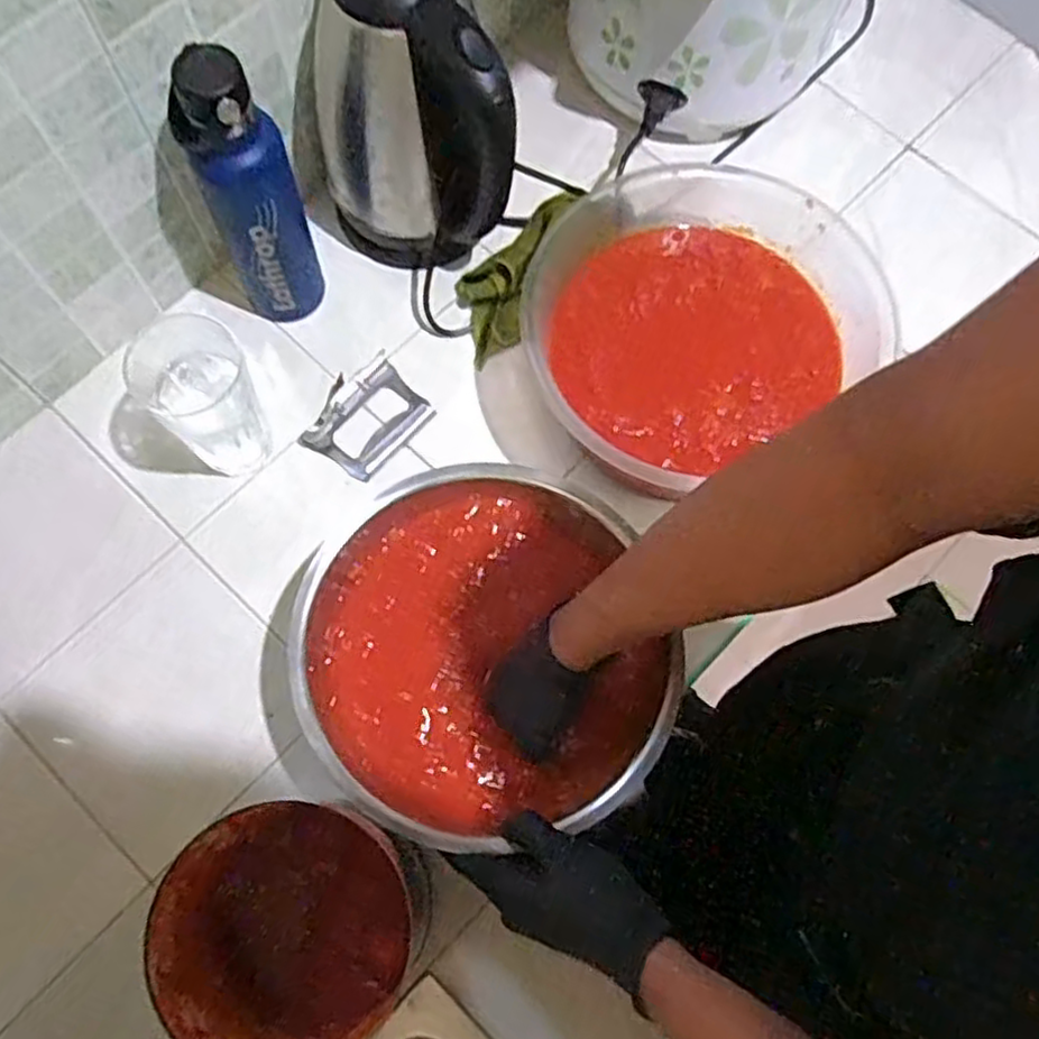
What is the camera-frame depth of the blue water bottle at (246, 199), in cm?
61.7
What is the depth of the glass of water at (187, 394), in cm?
63.8
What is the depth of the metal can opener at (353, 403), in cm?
69.0
